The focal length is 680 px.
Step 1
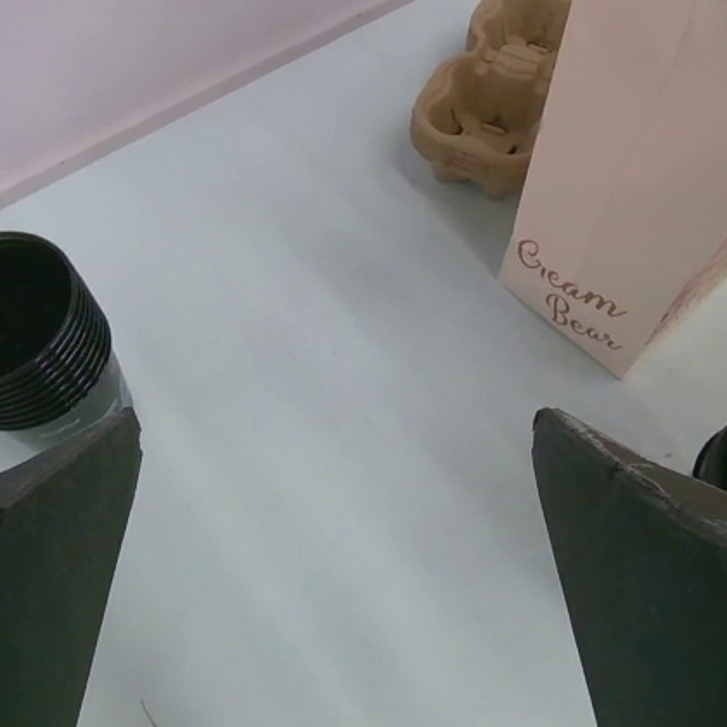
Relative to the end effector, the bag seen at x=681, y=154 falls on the right.
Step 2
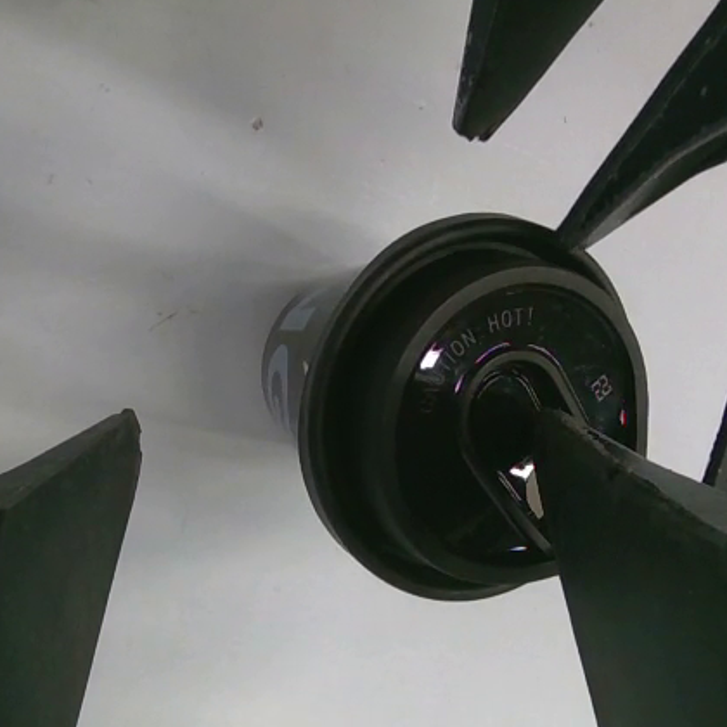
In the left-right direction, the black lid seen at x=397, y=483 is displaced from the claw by 13 mm right.
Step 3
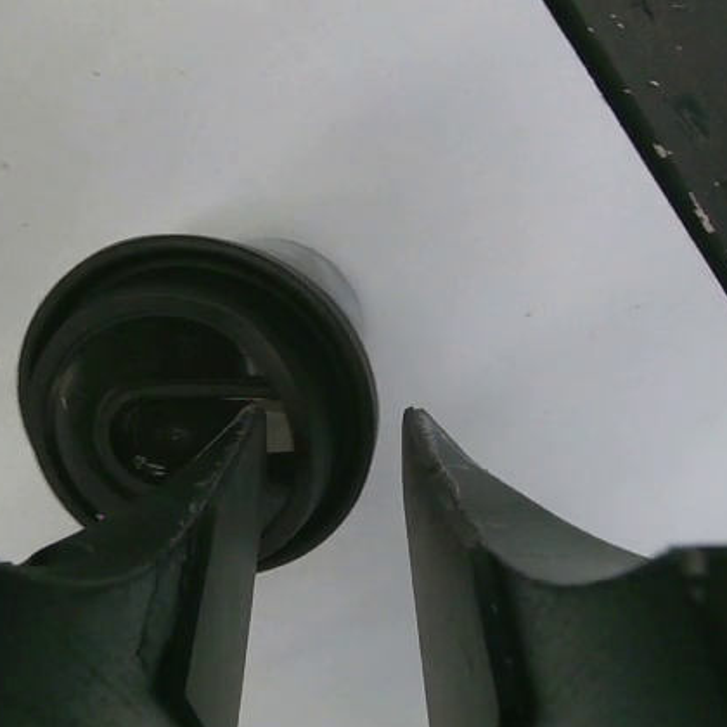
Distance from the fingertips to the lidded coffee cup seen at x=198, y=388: 31 mm.
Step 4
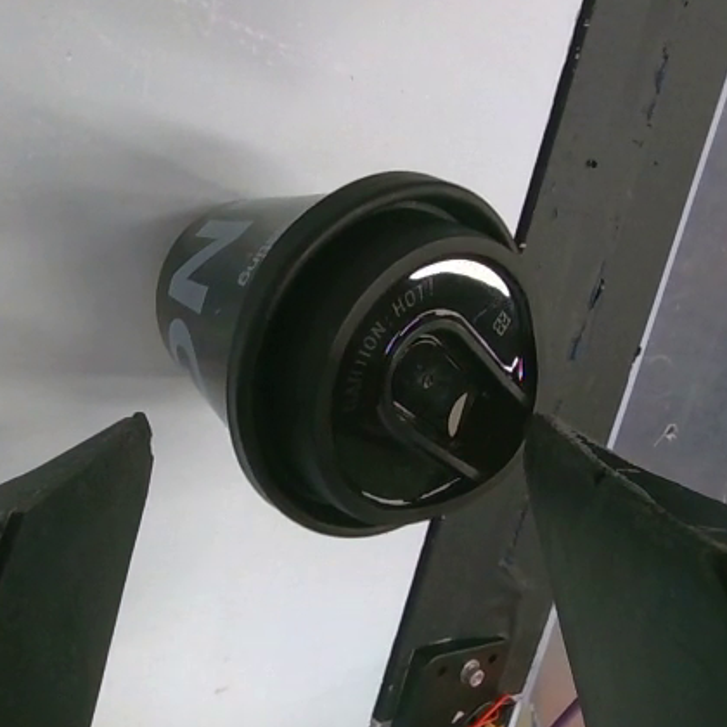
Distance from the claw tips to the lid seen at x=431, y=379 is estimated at 28 mm.
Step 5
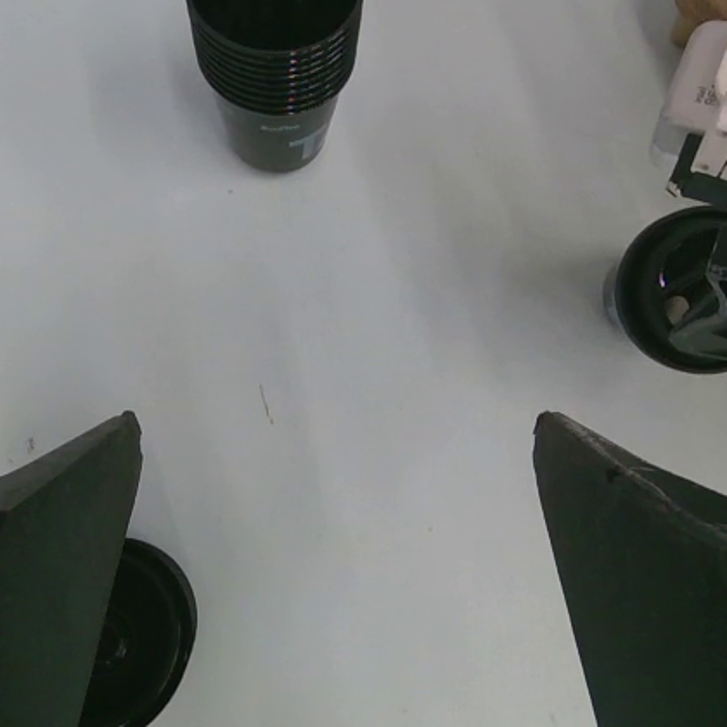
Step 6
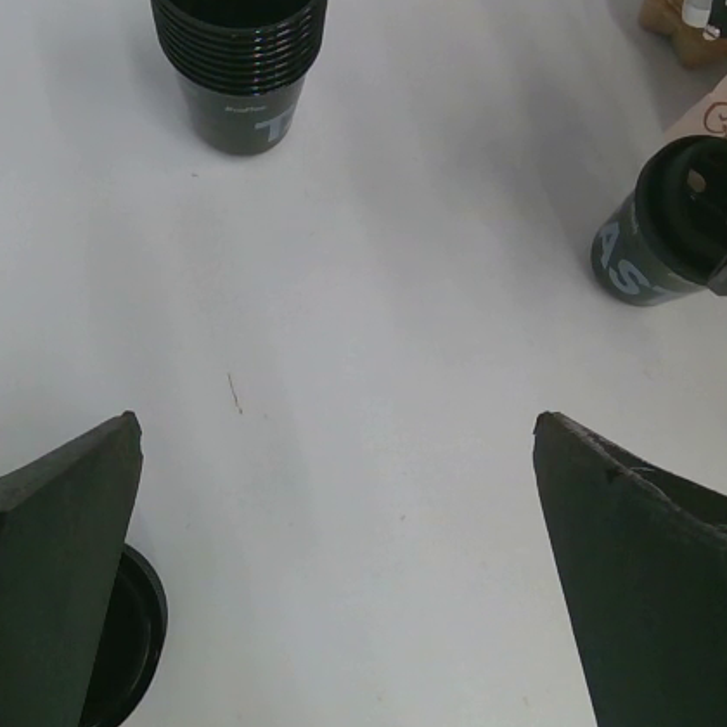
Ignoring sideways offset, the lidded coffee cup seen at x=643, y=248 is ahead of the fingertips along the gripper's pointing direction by 206 mm.
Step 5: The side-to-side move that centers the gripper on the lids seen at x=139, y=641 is 94 mm left.
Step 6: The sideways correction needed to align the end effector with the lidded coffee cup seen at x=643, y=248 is 174 mm right.
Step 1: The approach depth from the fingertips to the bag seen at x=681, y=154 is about 181 mm.
